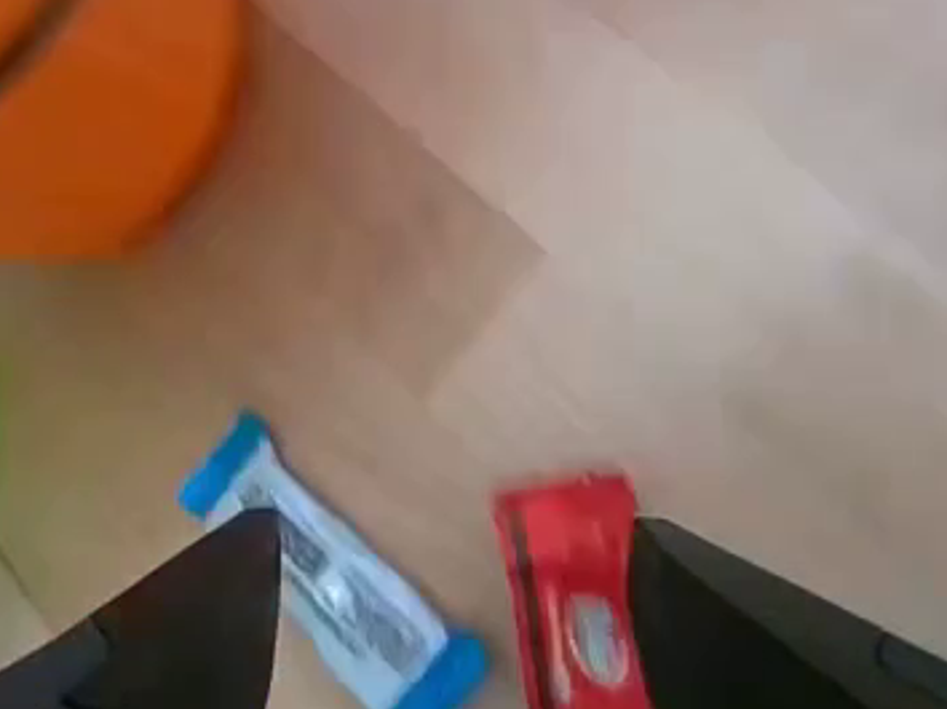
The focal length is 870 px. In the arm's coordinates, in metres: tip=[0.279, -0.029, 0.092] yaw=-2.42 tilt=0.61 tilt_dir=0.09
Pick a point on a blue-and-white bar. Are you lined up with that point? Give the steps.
Blue-and-white bar: at (322, 579)
Going straight down, the gripper lands at: (640, 478)
Error right in the picture: about -0.076 m
Error up in the picture: about -0.029 m
Picture right, in the arm's axes = (cos(yaw), sin(yaw)) = (cos(-2.42), sin(-2.42)) = (-0.751, -0.661)
Picture up, in the arm's axes = (-sin(yaw), cos(yaw)) = (0.661, -0.751)
Move = error right * picture right + error up * picture up = -0.076 * (-0.751, -0.661) + (-0.029) * (0.661, -0.751) = (0.038, 0.072) m
Goal = tip + move = (0.279, -0.029) + (0.038, 0.072) = (0.317, 0.043) m
Distance to move = sqrt(0.038^2 + 0.072^2) = 0.081 m
Lined up (within 0.02 m)? 0.081 >= 0.02, so no
